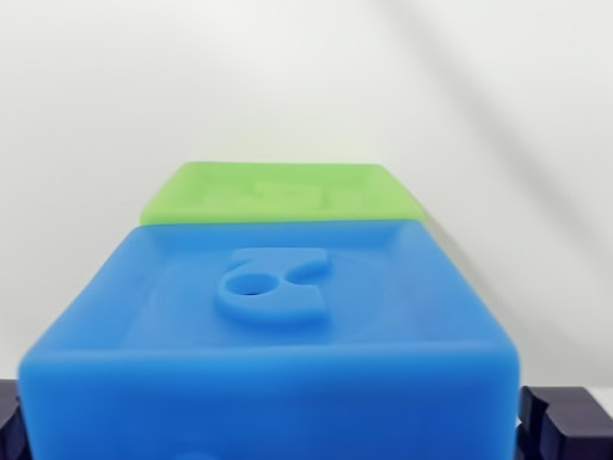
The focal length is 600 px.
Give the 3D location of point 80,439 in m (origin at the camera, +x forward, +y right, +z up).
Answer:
(0.067, -0.025, -0.023)

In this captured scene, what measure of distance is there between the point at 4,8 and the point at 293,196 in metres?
0.088

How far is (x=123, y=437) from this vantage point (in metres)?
0.069

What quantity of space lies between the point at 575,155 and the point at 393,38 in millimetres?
58

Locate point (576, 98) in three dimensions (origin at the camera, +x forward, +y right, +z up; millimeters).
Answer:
(160, 70, 34)

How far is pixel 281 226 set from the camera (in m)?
0.113

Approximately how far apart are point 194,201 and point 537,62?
96 mm

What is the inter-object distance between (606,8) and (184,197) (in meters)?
0.114

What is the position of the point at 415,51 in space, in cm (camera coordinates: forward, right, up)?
(15.6, 2.8, 4.5)

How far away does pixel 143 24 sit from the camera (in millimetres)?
152

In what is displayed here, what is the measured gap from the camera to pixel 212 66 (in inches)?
6.12

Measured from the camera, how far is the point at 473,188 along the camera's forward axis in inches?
6.51

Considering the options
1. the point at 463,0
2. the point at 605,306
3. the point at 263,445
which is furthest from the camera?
the point at 605,306

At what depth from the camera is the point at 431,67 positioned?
0.514 feet

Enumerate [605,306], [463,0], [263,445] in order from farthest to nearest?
[605,306] → [463,0] → [263,445]

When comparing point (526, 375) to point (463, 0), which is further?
point (526, 375)

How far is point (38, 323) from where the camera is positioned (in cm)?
17.3

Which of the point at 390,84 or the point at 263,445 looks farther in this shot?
the point at 390,84

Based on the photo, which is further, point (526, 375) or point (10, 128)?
point (526, 375)

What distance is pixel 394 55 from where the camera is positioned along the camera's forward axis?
15.6 centimetres

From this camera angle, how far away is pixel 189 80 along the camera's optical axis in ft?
0.512

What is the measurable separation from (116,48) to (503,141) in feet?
0.338

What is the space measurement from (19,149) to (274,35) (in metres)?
0.073
